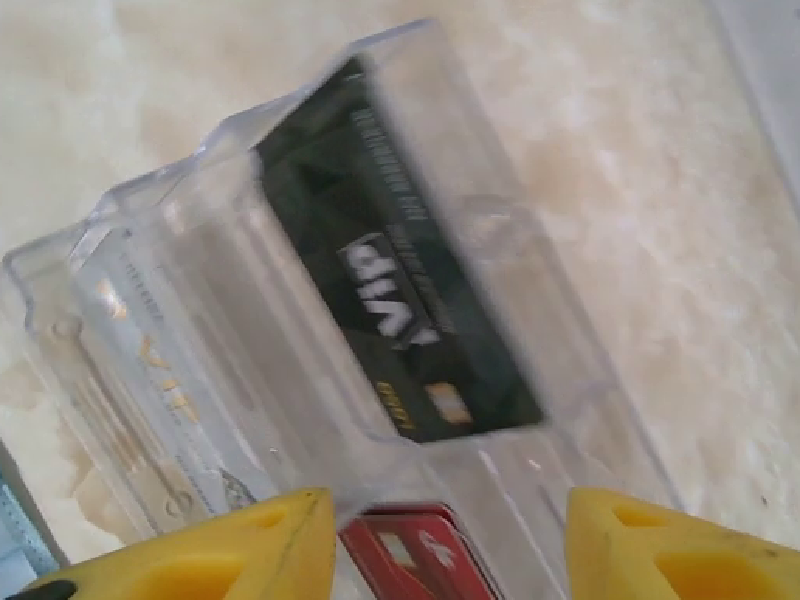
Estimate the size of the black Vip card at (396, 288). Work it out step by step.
True size ~ 9.0 cm
Edge pixels: (302, 104), (470, 433)
Size in pixels = sqrt((470 - 302)**2 + (433 - 104)**2) = 369 px
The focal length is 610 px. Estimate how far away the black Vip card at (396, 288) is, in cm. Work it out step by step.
Depth = focal length * true size / size in pixels = 610 * 9.0 / 369 = 14.9 cm
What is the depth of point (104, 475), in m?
0.174
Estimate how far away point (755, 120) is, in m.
0.418
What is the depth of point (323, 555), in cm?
8.7
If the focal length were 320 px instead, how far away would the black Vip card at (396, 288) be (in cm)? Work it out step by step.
Depth = focal length * true size / size in pixels = 320 * 9.0 / 369 = 7.8 cm
